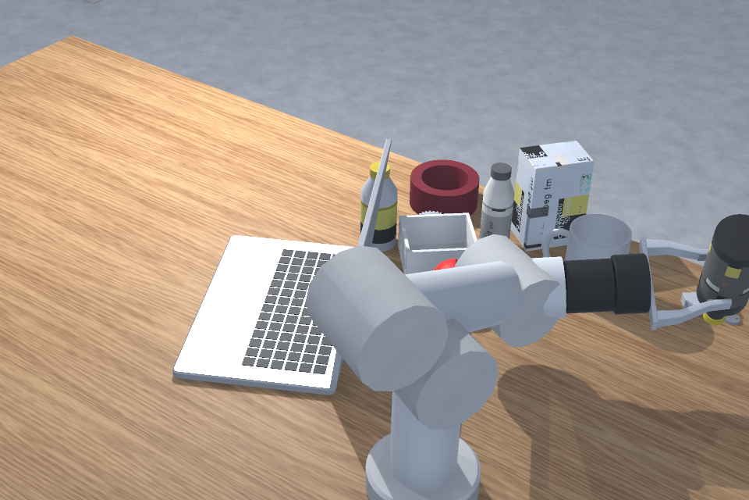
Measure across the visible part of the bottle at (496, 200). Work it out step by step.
Real span ≈ 4.4 cm
Edges: (483, 200), (513, 202)
Apparent span = sqrt((513 - 483)^2 + (202 - 200)^2) = 30 px
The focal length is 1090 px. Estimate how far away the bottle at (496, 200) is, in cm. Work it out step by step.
Distance from the camera = focal length * real span / apparent span = 1090 * 4.4 / 30 = 159.9 cm
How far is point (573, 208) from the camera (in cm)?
164.2
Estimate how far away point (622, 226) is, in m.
1.55
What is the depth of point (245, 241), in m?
1.66
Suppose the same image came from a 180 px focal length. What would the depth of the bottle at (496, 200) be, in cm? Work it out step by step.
Distance from the camera = focal length * real span / apparent span = 180 * 4.4 / 30 = 26.4 cm
